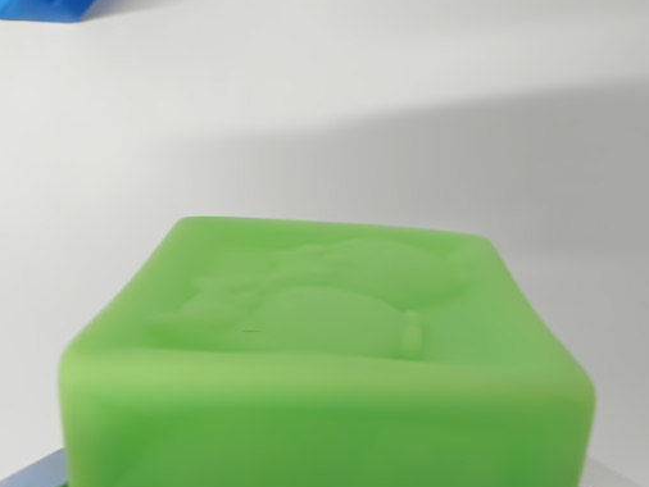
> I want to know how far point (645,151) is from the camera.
Approximately 0.222 m.
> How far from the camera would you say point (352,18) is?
Estimated at 0.212 m.
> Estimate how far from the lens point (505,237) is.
I'd estimate 0.232 m.
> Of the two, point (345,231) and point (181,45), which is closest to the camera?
Pretty sure it's point (345,231).
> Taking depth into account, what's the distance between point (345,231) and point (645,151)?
I'd say 0.157 m.
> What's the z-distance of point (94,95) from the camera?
Roughly 0.221 m.
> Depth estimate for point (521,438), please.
0.074 m.
